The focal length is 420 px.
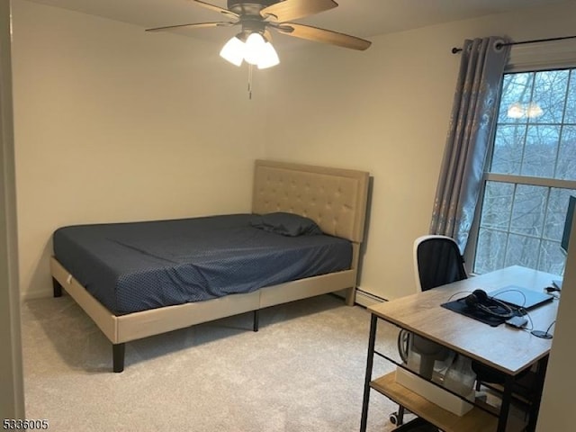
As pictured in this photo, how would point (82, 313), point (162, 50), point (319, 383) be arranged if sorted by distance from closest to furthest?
point (319, 383) → point (82, 313) → point (162, 50)

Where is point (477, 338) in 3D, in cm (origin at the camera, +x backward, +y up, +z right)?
(-171, -50, 77)

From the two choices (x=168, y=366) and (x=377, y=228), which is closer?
(x=168, y=366)

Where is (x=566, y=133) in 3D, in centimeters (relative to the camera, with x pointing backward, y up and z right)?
(-274, 54, 182)

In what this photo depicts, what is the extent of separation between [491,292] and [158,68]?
3.43m

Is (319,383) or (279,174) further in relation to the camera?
(279,174)

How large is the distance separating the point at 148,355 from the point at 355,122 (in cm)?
263

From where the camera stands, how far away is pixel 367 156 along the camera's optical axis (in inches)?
152

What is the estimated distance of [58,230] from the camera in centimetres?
358

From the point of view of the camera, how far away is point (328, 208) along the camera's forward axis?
3.99 metres

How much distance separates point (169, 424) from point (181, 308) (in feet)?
2.58

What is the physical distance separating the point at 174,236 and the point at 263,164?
155 cm

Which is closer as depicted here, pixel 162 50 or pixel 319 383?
pixel 319 383

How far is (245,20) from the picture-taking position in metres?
2.38

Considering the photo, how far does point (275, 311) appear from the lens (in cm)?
374

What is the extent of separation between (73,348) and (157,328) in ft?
2.14

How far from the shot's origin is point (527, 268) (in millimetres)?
2840

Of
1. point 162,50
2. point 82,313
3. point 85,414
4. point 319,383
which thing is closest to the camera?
point 85,414

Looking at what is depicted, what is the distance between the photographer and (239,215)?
4625 mm

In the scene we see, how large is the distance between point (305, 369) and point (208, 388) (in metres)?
0.65

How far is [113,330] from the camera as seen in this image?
99.6 inches

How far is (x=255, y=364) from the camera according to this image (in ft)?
9.21

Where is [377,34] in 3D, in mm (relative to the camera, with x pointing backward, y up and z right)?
(-3641, 1571, 776)
